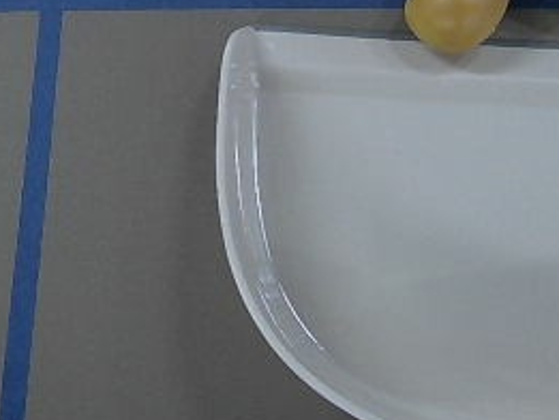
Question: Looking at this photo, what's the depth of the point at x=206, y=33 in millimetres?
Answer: 416 mm

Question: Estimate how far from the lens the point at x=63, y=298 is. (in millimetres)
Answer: 393 mm

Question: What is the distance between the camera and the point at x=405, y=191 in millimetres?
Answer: 394 mm

